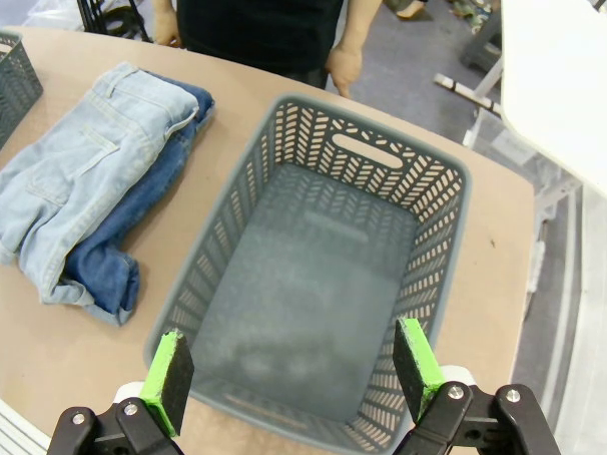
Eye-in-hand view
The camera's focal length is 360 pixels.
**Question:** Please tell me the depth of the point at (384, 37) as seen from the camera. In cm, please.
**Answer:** About 184.1 centimeters

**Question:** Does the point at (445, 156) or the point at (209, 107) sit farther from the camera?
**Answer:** The point at (209, 107)

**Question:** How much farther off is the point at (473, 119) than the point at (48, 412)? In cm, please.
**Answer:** About 136.2 centimeters

